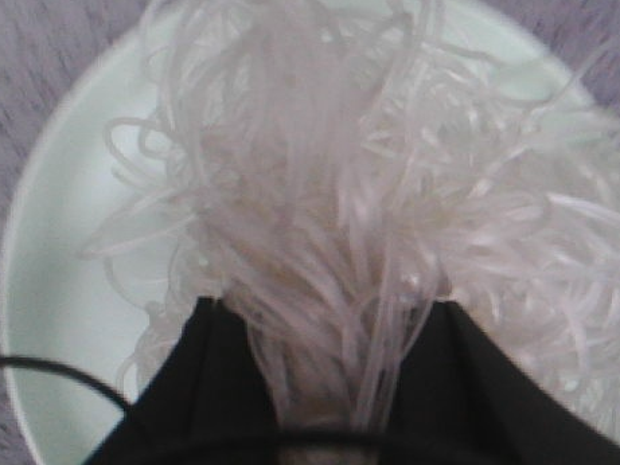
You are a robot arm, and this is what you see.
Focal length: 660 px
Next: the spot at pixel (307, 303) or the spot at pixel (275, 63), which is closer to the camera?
The spot at pixel (307, 303).
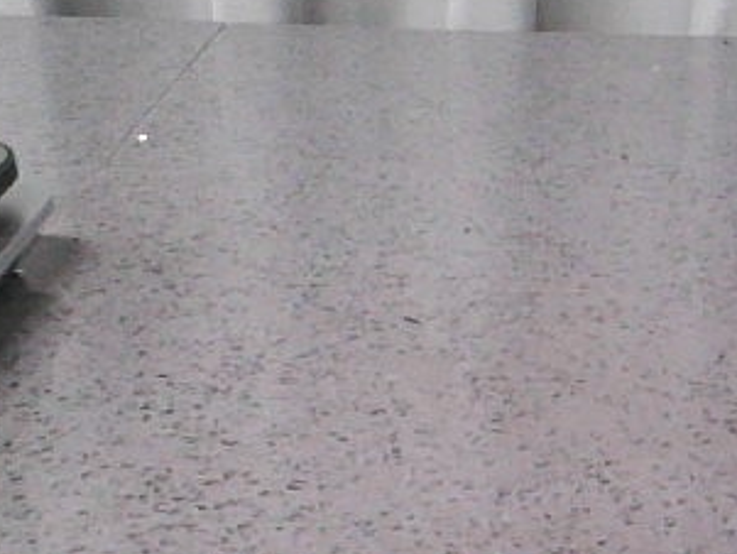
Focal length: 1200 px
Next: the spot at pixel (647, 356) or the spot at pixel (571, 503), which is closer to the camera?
The spot at pixel (571, 503).
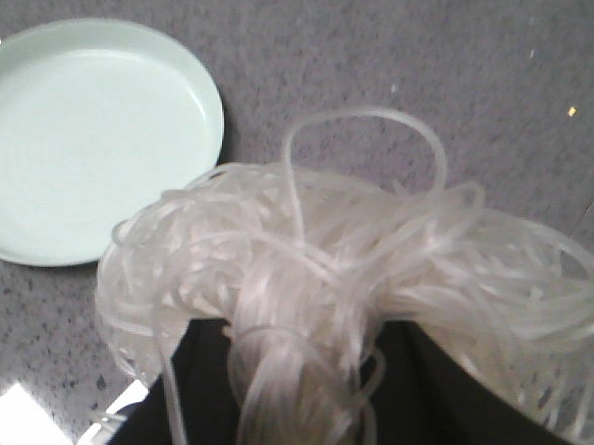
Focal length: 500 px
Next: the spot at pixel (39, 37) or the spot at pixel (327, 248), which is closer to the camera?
The spot at pixel (327, 248).
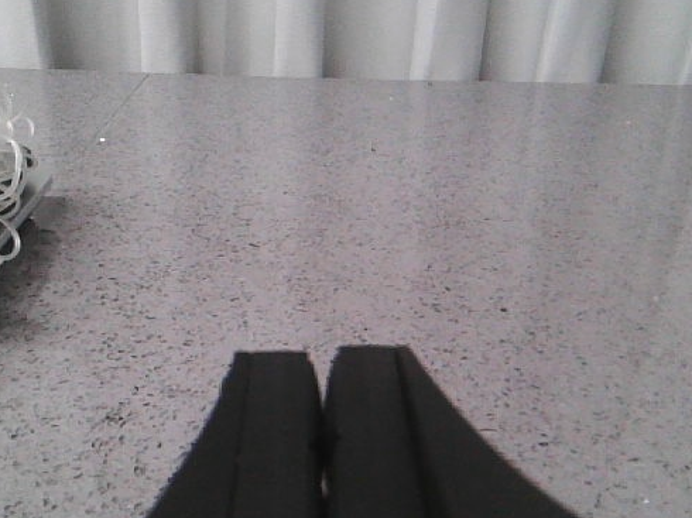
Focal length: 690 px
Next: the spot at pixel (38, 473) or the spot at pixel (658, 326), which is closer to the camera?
The spot at pixel (38, 473).
